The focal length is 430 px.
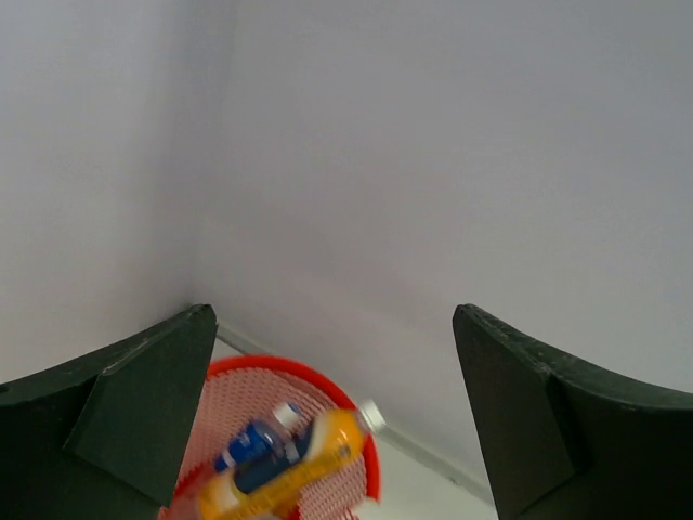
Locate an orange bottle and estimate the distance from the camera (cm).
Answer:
[314,455], 44.6 cm

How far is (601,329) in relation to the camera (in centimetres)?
53.8

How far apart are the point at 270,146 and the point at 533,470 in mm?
560

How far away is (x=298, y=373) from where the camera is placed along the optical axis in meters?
0.543

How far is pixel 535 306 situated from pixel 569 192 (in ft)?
0.512

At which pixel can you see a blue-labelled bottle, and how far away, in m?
[255, 444], 0.514 m

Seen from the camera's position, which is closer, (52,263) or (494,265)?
(52,263)

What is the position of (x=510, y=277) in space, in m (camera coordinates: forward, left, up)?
(0.549, -0.209, -0.015)

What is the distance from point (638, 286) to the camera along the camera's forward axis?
0.500 metres

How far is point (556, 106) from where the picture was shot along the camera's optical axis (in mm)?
447

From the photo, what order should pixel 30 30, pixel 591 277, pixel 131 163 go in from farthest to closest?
pixel 591 277 > pixel 131 163 > pixel 30 30

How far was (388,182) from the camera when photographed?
0.547 m

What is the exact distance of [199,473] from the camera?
53.7 cm

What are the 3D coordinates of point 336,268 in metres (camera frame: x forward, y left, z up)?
(0.646, 0.020, -0.003)

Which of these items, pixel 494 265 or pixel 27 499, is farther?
pixel 494 265

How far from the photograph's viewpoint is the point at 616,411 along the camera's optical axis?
5.9 centimetres

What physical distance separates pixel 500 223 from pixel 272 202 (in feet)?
1.062

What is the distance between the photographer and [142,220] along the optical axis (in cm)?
54.1

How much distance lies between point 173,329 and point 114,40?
365mm
